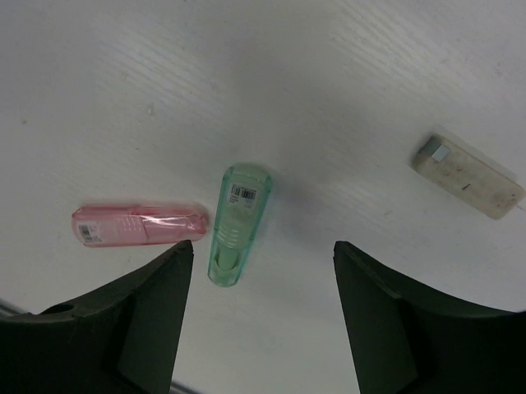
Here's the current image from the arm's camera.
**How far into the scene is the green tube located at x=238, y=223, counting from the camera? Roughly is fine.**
Approximately 187 millimetres

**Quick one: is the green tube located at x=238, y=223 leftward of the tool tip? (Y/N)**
Y

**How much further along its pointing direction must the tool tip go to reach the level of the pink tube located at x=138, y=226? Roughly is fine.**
Approximately 38 millimetres

